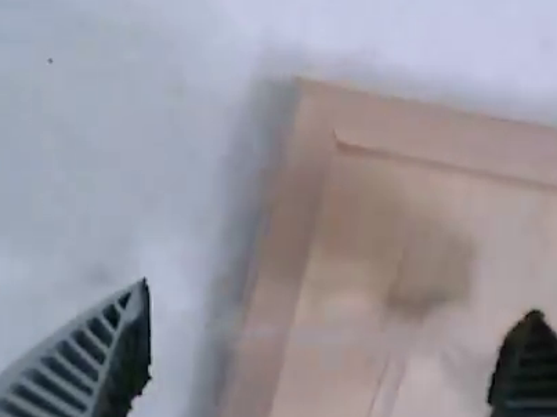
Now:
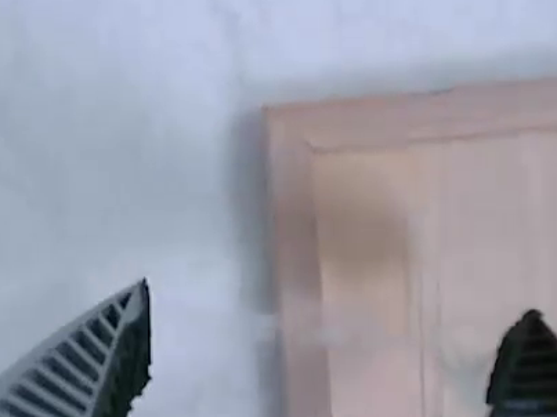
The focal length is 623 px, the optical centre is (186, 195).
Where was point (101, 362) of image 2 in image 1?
on the gripper
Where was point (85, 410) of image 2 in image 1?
on the gripper
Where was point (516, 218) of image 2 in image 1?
out of view
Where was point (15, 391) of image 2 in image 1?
on the gripper
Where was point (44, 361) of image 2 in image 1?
on the gripper
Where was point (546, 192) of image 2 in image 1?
out of view
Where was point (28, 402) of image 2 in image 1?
on the gripper
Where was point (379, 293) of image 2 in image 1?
out of view
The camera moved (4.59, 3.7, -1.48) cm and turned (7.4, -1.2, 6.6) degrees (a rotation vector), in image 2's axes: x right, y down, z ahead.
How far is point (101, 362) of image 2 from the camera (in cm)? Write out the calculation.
Match in image 1: it moves with the camera, so can't triangulate
Depth by eye ≈ 10.2 cm
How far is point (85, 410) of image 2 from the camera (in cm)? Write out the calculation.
Match in image 1: it moves with the camera, so can't triangulate
Depth by eye ≈ 9.2 cm
